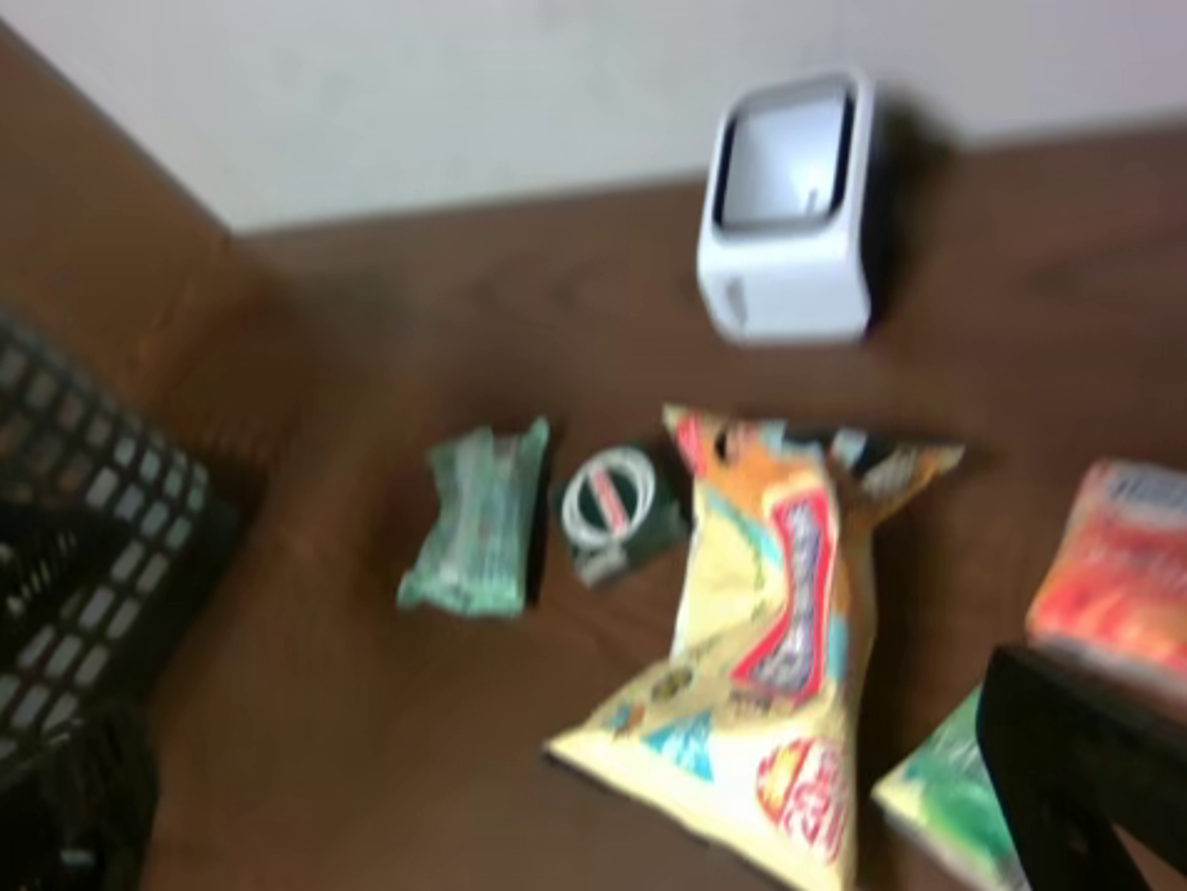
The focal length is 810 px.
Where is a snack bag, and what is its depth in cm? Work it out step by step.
Pixel: (717, 737)
Edge pixels: (697, 830), (792, 443)
Size in the image = √((792 − 697)² + (830 − 443)²) = 398 px
Actual size ≈ 15.2 cm
Distance = focal length × actual size / size in the image = 810 × 15.2 / 398 = 30.9 cm
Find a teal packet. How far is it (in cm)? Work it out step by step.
Pixel: (469, 573)
Edge pixels: (460, 614), (484, 429)
Size in the image = √((484 − 460)² + (614 − 429)²) = 187 px
Actual size ≈ 11.2 cm
Distance = focal length × actual size / size in the image = 810 × 11.2 / 187 = 48.5 cm
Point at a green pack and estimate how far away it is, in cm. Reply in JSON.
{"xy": [934, 795], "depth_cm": 27.2}
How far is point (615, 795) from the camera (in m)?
0.37
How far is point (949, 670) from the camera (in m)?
0.33
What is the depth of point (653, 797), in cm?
30.8
